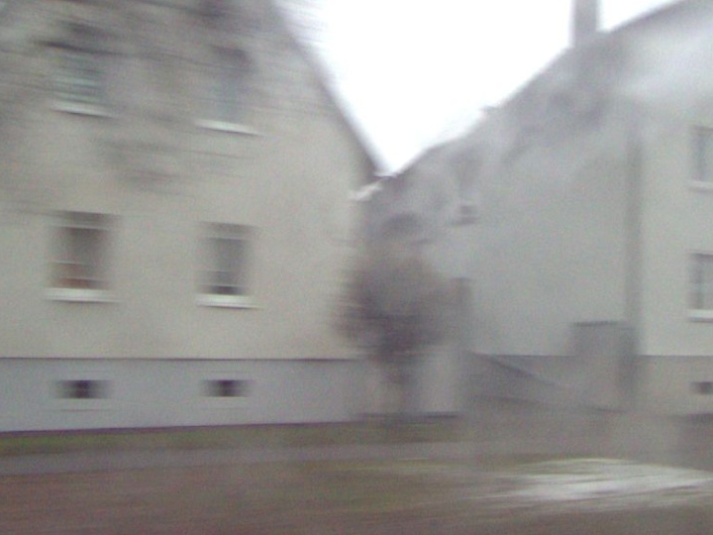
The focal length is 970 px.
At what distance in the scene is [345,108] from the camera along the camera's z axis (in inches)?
693

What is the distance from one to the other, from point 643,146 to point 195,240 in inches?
393

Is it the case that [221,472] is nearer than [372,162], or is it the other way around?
[221,472]

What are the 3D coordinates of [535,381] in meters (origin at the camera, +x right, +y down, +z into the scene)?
(4.26, 2.64, 23.31)

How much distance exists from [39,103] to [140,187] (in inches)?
77.1

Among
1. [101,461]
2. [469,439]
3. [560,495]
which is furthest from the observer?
[469,439]

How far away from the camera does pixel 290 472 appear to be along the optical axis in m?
8.11

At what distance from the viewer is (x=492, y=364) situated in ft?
82.6

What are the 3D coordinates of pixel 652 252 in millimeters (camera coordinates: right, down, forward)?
(6184, -292, 20707)

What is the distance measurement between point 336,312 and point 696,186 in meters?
9.05

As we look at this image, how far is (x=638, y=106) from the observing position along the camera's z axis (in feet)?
68.2

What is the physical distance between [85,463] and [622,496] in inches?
176

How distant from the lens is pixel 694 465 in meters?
9.28

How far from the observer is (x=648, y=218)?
67.8 ft

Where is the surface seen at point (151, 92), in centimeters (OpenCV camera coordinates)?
(-332, -269, 1580)

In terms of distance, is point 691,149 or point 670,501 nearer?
point 670,501

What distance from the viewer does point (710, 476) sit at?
29.0 ft

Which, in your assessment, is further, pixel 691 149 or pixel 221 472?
pixel 691 149

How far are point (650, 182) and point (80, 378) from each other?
40.5 ft

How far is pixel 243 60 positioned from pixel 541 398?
13.2 metres

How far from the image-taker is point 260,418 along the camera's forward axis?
13.9 m

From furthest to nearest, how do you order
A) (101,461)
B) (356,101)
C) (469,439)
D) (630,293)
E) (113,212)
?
(630,293) → (356,101) → (113,212) → (469,439) → (101,461)

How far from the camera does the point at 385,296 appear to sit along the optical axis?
1526 cm
